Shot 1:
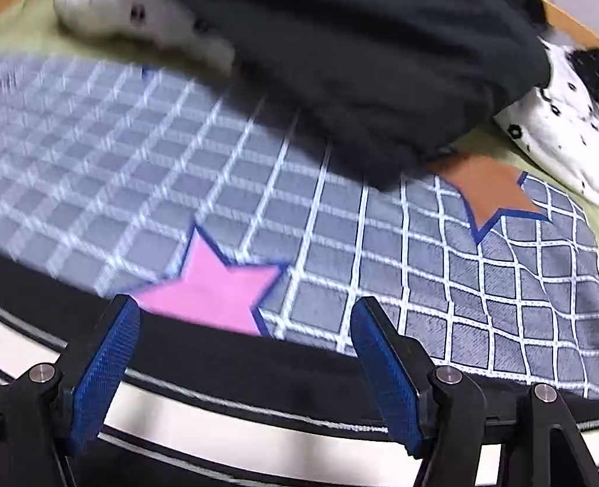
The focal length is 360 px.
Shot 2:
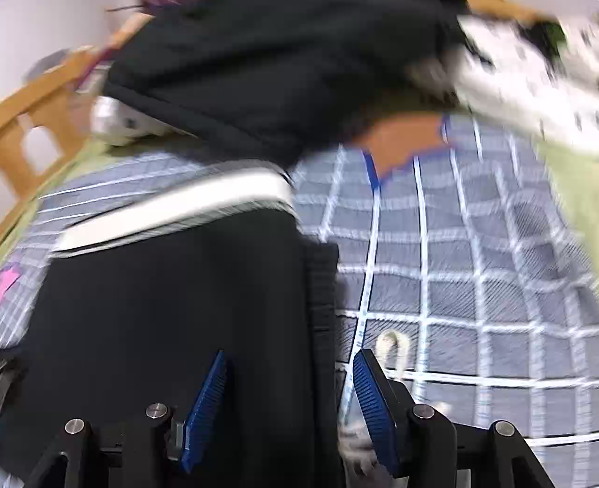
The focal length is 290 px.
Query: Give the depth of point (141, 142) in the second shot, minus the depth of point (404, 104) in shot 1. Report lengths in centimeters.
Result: 24.8
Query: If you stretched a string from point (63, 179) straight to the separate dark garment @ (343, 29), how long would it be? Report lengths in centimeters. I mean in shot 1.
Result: 29.8
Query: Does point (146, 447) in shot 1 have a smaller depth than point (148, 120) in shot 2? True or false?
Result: true
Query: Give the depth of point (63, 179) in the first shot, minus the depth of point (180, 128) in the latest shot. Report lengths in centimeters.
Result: -6.5
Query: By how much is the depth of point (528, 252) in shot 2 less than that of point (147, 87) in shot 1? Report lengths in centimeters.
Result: 18.8
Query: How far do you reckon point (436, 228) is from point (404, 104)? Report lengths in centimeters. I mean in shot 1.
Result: 11.7
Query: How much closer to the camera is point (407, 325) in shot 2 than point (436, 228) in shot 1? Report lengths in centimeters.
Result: 15.5
